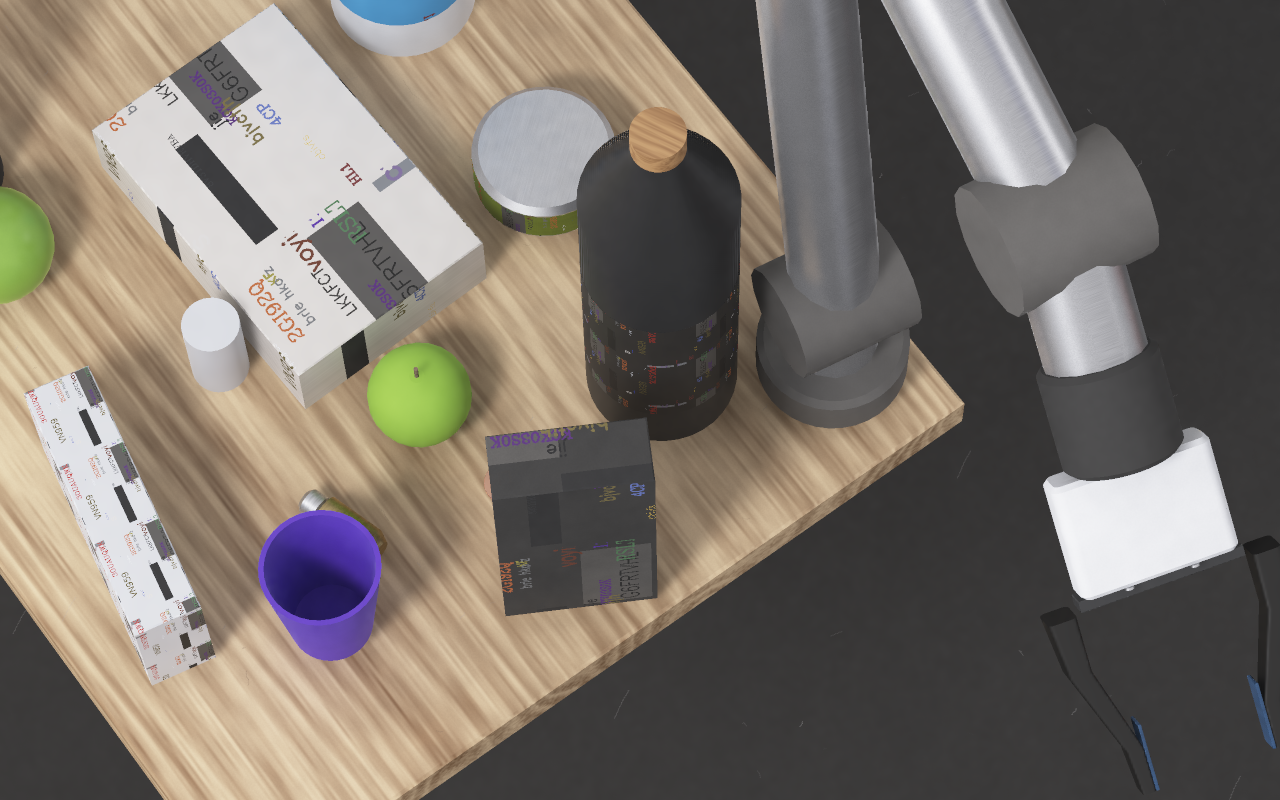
The can at pixel 536,158 and pixel 712,23: which one is nearer to the camera?
The can at pixel 536,158
Pixel 13,617 and the box at pixel 574,515: which one is nearer to the camera?
The box at pixel 574,515
Pixel 511,216 and pixel 1029,203: which one is nearer to the camera?
Pixel 1029,203
